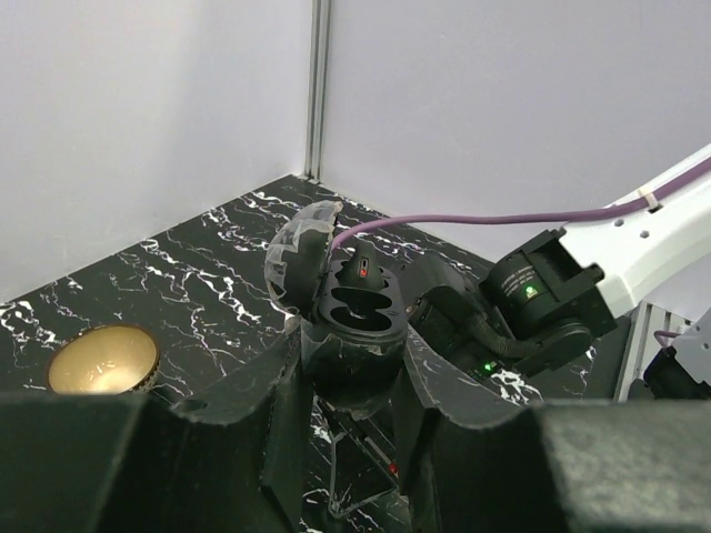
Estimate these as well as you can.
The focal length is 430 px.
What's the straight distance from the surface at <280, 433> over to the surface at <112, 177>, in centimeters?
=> 69.7 cm
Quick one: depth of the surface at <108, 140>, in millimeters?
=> 618 mm
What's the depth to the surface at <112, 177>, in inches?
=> 25.4 in
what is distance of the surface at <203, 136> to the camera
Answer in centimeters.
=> 75.4 cm
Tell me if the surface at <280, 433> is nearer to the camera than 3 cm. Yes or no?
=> no
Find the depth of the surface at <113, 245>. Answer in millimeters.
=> 696 mm
